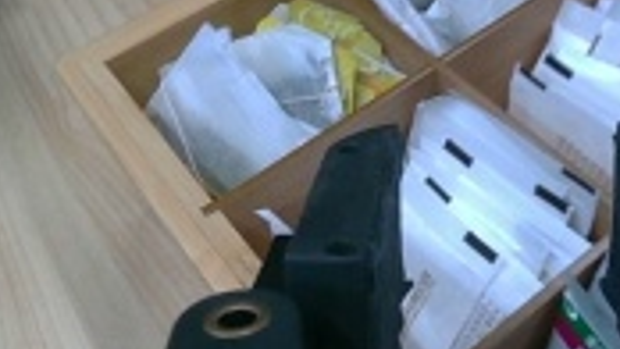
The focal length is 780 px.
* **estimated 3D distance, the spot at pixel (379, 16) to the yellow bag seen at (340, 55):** 1.6 cm.
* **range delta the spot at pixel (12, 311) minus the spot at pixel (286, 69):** 5.4 cm.
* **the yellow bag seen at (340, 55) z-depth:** 22.2 cm.
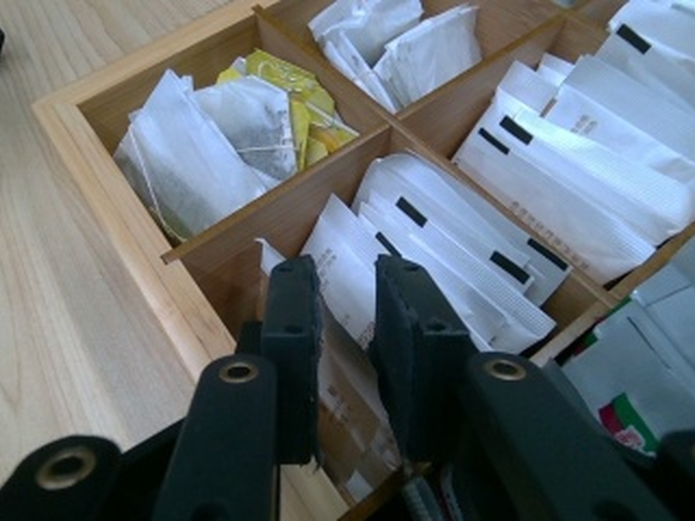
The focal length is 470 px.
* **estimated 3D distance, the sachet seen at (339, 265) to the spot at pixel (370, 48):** 9.0 cm.
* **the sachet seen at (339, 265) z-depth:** 13.3 cm.
